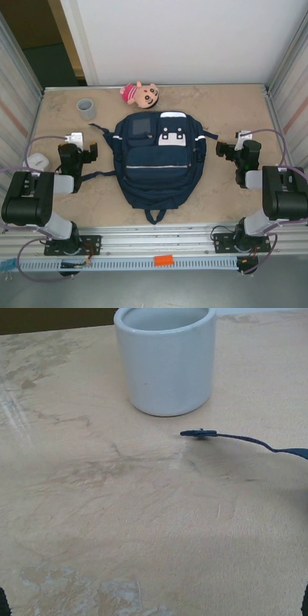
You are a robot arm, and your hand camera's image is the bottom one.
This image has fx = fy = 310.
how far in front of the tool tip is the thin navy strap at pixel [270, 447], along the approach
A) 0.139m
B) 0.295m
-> A
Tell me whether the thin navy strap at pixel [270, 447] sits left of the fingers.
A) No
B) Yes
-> A
